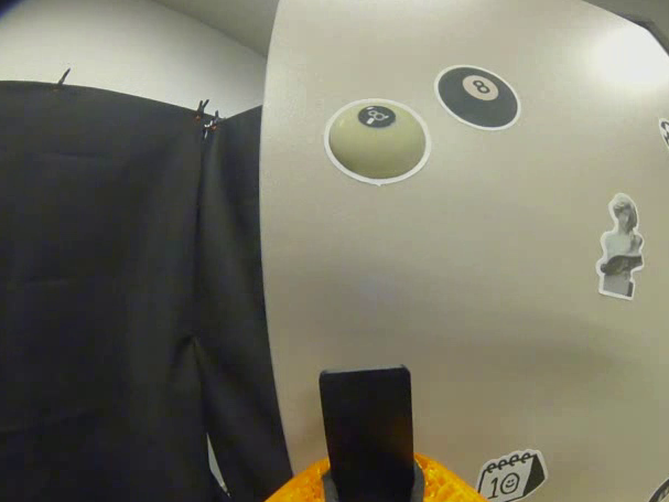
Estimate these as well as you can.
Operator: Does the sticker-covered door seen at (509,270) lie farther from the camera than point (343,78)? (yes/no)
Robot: No
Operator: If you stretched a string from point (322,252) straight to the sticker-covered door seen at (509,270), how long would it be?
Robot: Roughly 83 mm
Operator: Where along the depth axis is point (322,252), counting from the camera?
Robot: Roughly 147 mm
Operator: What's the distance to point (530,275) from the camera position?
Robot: Roughly 144 mm
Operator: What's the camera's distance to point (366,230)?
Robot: Roughly 145 mm
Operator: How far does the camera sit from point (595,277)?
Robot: Roughly 144 mm
